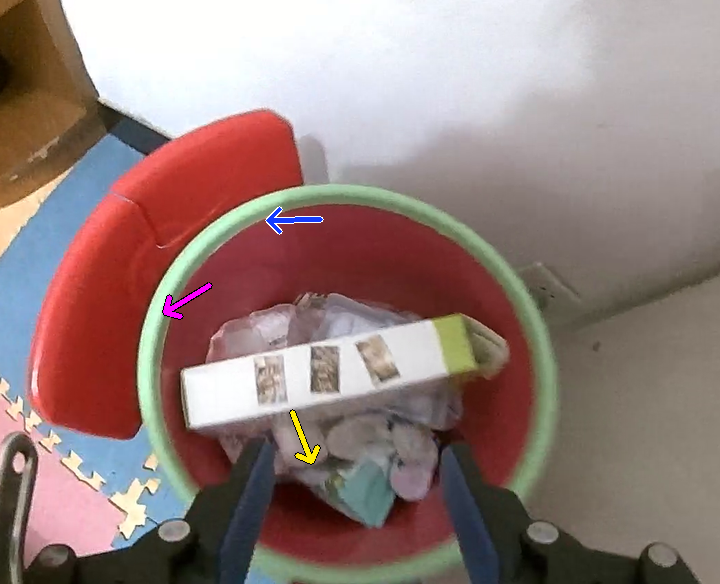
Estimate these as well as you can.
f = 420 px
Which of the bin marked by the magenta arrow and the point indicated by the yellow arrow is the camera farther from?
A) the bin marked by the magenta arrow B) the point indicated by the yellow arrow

B

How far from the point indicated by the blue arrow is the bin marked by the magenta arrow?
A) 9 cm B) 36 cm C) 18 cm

A

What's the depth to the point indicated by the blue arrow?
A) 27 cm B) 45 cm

A

